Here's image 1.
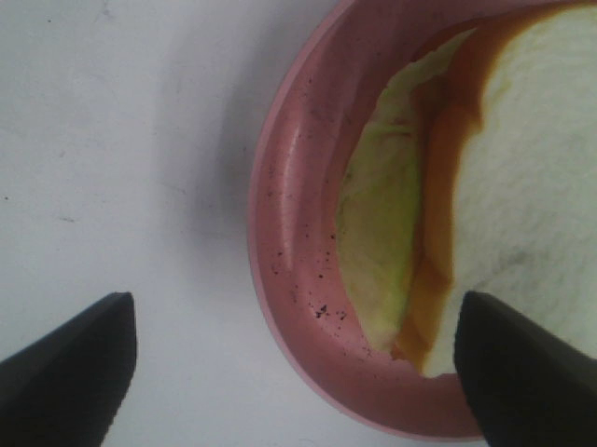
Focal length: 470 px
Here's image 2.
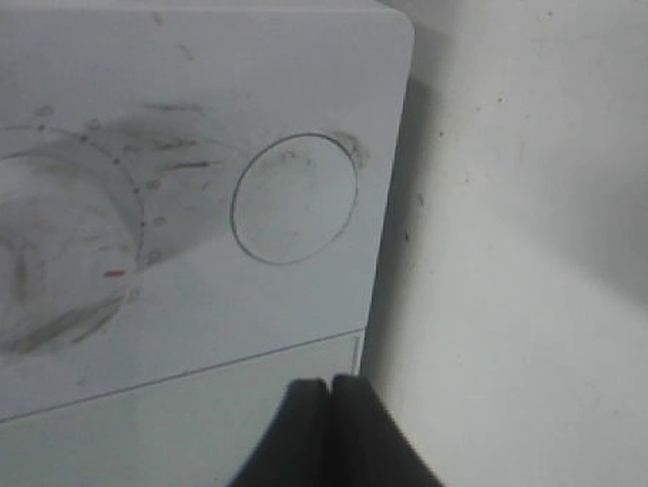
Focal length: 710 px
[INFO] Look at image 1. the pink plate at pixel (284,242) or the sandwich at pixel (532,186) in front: the sandwich
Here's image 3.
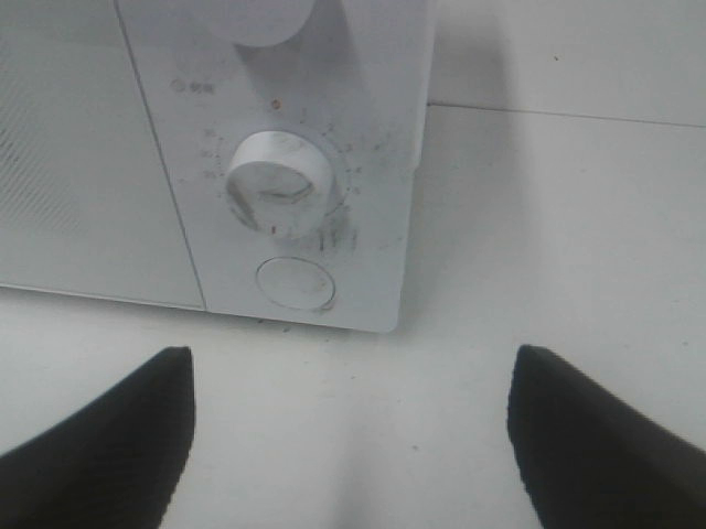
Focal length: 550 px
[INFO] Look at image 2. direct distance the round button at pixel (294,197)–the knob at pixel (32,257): 0.066 metres
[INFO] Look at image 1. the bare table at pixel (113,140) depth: 0.183 metres
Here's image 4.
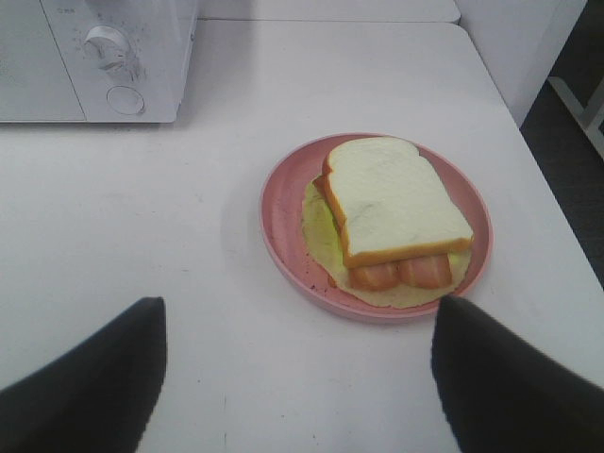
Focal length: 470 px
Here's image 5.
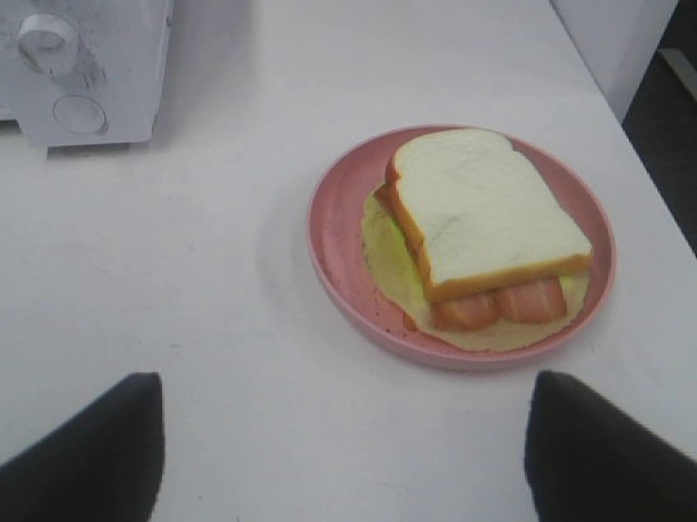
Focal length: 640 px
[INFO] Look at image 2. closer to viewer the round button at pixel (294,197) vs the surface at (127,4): the surface at (127,4)
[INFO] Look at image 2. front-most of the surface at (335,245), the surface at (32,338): the surface at (32,338)
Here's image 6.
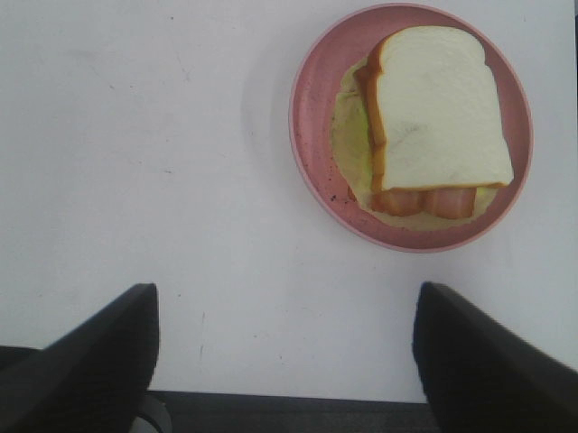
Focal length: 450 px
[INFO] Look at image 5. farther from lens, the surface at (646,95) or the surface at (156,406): the surface at (646,95)
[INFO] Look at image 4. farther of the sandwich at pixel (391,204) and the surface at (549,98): the surface at (549,98)
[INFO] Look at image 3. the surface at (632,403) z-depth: 0.259 metres
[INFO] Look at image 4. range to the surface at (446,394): 0.113 metres
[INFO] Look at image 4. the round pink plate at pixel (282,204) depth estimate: 0.451 metres
